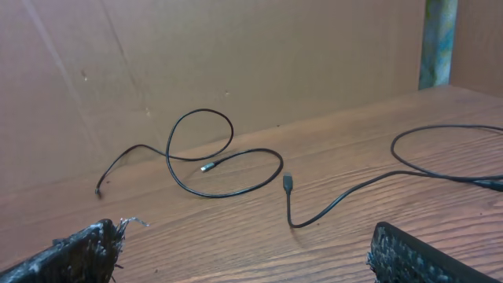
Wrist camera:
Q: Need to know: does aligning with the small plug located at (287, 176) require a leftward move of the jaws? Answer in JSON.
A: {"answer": false}
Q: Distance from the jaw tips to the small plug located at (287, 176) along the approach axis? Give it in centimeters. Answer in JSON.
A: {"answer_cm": 29.4}
